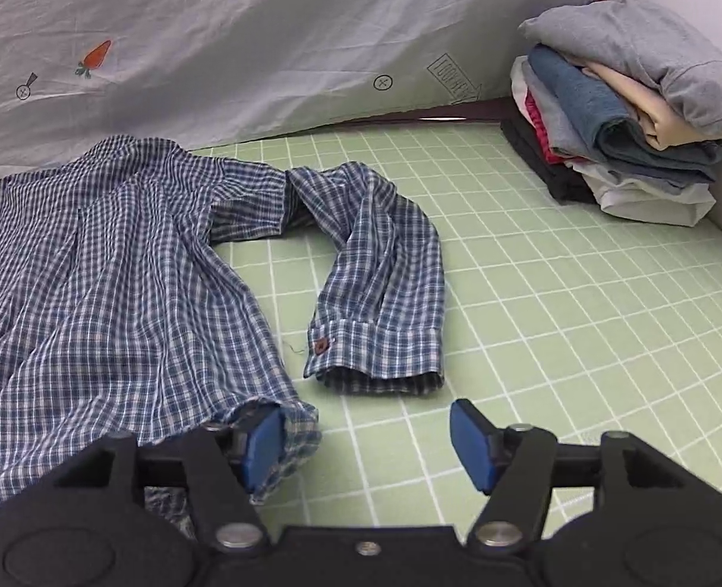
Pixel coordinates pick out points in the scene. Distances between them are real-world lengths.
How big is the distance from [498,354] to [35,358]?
14.95 inches

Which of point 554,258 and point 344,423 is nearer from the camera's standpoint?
point 344,423

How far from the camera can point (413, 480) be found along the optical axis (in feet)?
0.843

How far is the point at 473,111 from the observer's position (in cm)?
70.2

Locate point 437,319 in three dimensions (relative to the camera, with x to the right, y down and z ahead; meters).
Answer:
(0.057, 0.019, 0.329)

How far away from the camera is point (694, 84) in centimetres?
32.9

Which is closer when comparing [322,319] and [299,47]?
[322,319]

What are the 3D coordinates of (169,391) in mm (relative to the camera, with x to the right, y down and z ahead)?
(-138, 69, 292)

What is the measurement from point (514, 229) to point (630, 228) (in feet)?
0.567

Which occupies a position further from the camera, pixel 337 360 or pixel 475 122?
pixel 475 122

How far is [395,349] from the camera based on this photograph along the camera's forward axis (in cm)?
31.1

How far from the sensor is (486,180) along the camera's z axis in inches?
21.55

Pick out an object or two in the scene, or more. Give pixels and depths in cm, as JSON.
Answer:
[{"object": "pale printed sheet", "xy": [220, 17], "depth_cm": 51.4}, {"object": "mat", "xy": [570, 313], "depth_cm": 36.7}]

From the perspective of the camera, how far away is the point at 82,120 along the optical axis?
56.9 centimetres

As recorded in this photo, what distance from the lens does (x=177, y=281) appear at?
343mm

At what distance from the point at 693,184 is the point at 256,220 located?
54.2cm

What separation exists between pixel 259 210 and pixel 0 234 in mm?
378

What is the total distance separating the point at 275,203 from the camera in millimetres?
456
